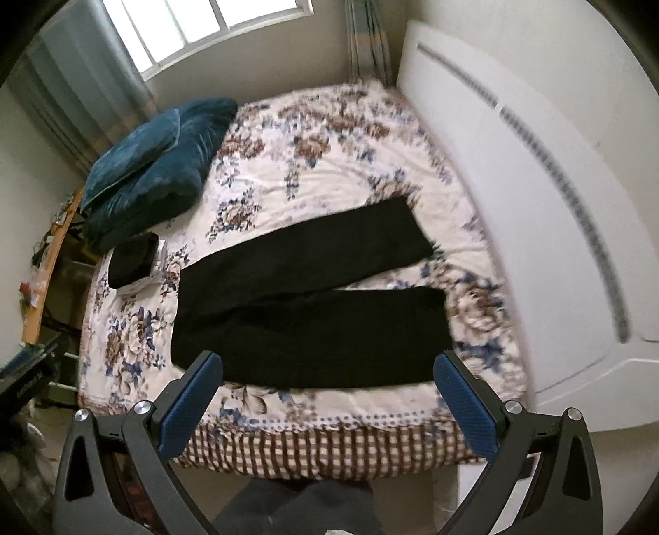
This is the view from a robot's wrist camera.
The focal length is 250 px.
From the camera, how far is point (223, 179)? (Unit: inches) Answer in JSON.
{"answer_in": 36.3}
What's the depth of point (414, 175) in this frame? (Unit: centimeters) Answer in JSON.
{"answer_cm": 80.2}
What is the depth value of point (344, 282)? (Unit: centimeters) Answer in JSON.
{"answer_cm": 66.3}
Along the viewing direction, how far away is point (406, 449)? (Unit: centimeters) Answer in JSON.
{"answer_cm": 47.6}
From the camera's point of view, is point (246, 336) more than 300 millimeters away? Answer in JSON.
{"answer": true}
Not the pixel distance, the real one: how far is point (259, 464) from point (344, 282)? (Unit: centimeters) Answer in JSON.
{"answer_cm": 52.5}
